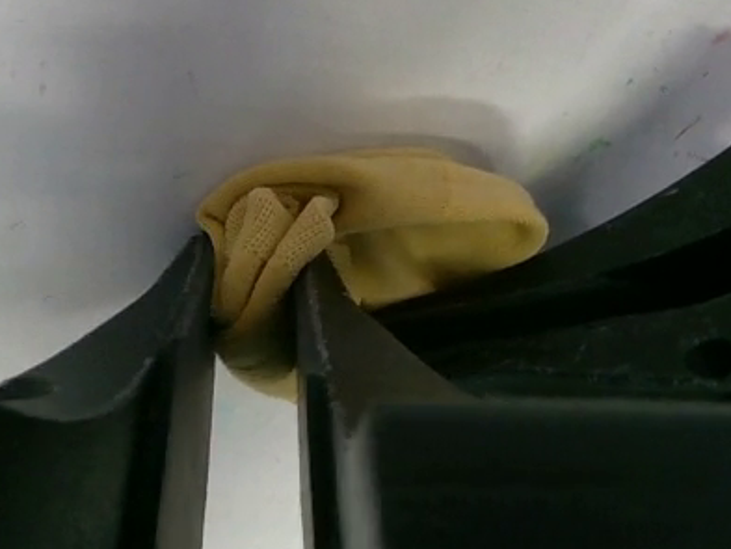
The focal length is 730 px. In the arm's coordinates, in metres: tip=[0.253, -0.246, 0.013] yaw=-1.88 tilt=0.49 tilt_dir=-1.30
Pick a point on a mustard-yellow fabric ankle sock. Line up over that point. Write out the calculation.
Mustard-yellow fabric ankle sock: pixel (410, 220)
Spot straight below the gripper: (247, 232)
Gap right in the picture ≈ 0.026 m
Gap up in the picture ≈ 0.009 m
Picture right, in the arm's axes = (cos(yaw), sin(yaw)) = (cos(-1.88), sin(-1.88)) = (-0.304, -0.953)
Picture up, in the arm's axes = (-sin(yaw), cos(yaw)) = (0.953, -0.304)
Move = gap right × picture right + gap up × picture up = 0.026 × (-0.304, -0.953) + 0.009 × (0.953, -0.304) = (0.001, -0.028) m
New position = tip + move = (0.253, -0.246) + (0.001, -0.028) = (0.254, -0.274) m
Length of the move = √(0.001² + (-0.028)²) = 0.028 m
Lined up to begin with (within 0.02 m)? 0.028 ≥ 0.02, so no
